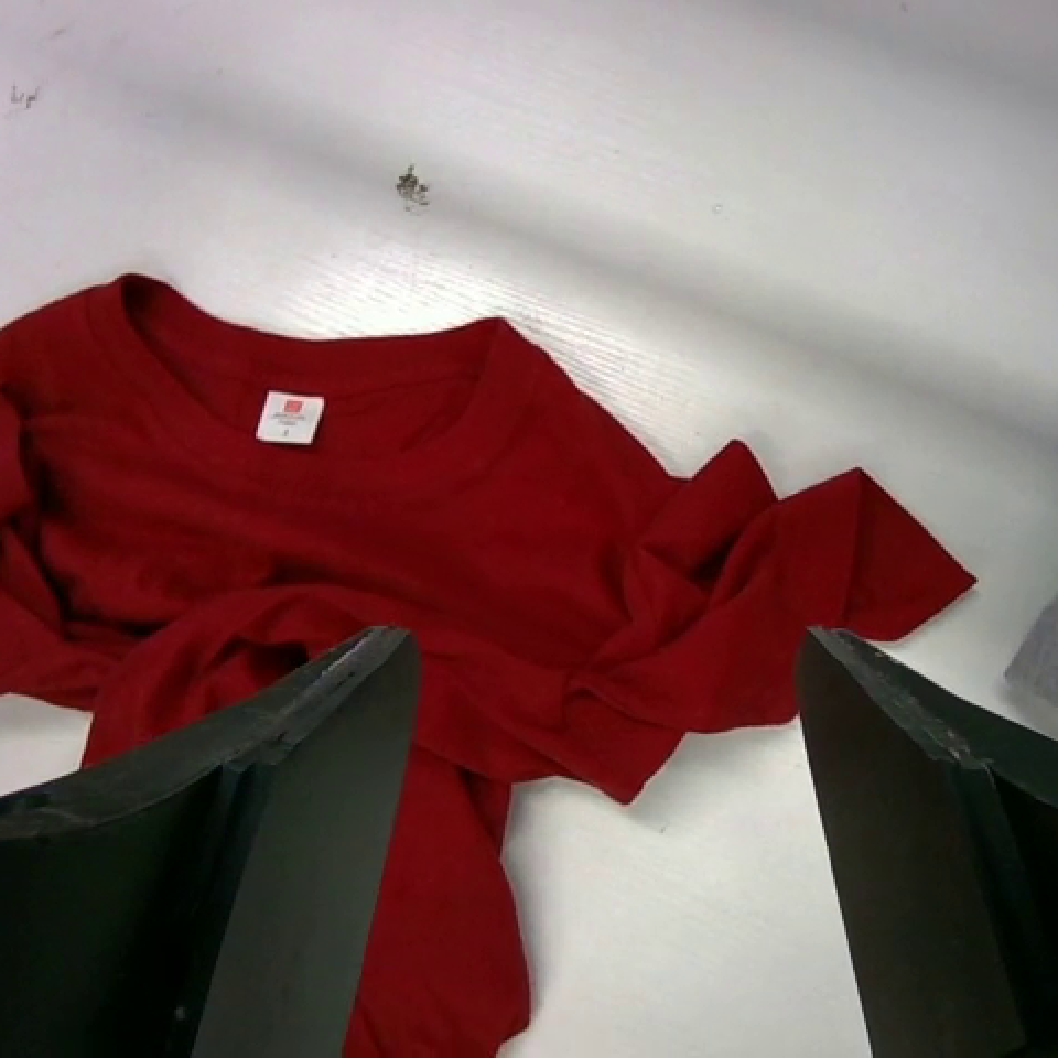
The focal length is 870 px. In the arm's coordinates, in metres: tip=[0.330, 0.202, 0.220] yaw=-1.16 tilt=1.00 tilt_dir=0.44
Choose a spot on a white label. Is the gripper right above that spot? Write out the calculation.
White label: pixel (289, 417)
Spot straight below the gripper: (628, 648)
Offset right in the picture ≈ -0.151 m
Offset up in the picture ≈ 0.102 m
Picture right, in the arm's axes = (cos(yaw), sin(yaw)) = (cos(-1.16), sin(-1.16)) = (0.399, -0.917)
Picture up, in the arm's axes = (-sin(yaw), cos(yaw)) = (0.917, 0.399)
Move = offset right · picture right + offset up · picture up = -0.151 · (0.399, -0.917) + 0.102 · (0.917, 0.399) = (0.033, 0.179) m
Target = tip + move = (0.330, 0.202) + (0.033, 0.179) = (0.363, 0.381) m
Distance to move = √(0.033² + 0.179²) = 0.182 m
Lined up (within 0.02 m)? 0.182 ≥ 0.02, so no
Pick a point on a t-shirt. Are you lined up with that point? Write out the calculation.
T-shirt: pixel (122, 556)
Spot straight below the gripper: (628, 648)
Offset right in the picture ≈ -0.212 m
Offset up in the picture ≈ 0.038 m
Picture right, in the arm's axes = (cos(yaw), sin(yaw)) = (cos(-1.16), sin(-1.16)) = (0.399, -0.917)
Picture up, in the arm's axes = (-sin(yaw), cos(yaw)) = (0.917, 0.399)
Move = offset right · picture right + offset up · picture up = -0.212 · (0.399, -0.917) + 0.038 · (0.917, 0.399) = (-0.050, 0.210) m
Target = tip + move = (0.330, 0.202) + (-0.050, 0.210) = (0.280, 0.412) m
Distance to move = √((-0.050)² + 0.210²) = 0.216 m
Lined up (within 0.02 m)? 0.216 ≥ 0.02, so no
